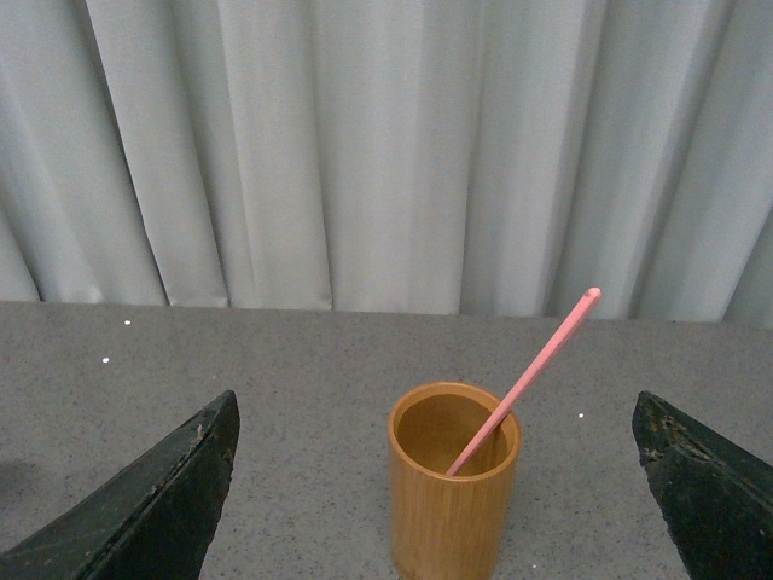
fingertips → the cup near (447, 518): 22 cm.
